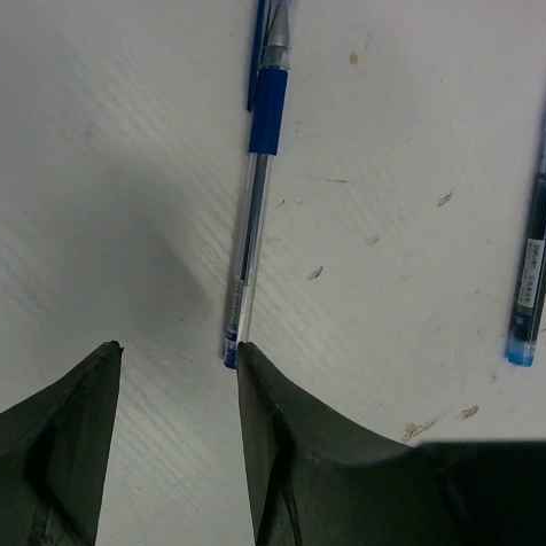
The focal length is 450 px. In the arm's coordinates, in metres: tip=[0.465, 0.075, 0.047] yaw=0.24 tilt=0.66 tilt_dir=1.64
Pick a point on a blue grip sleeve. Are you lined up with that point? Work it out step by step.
Blue grip sleeve: at (272, 79)
Where the gripper would land if it went straight down: (177, 325)
Gap right in the image ≈ 0.034 m
Gap up in the image ≈ 0.092 m
Image right, in the arm's axes = (cos(yaw), sin(yaw)) = (cos(0.24), sin(0.24)) = (0.971, 0.238)
Image up, in the arm's axes = (-sin(yaw), cos(yaw)) = (-0.238, 0.971)
Move = gap right × image right + gap up × image up = 0.034 × (0.971, 0.238) + 0.092 × (-0.238, 0.971) = (0.011, 0.097) m
New position = tip + move = (0.465, 0.075) + (0.011, 0.097) = (0.476, 0.172) m
Distance to move = √(0.011² + 0.097²) = 0.098 m
Lined up (within 0.02 m)? 0.098 ≥ 0.02, so no
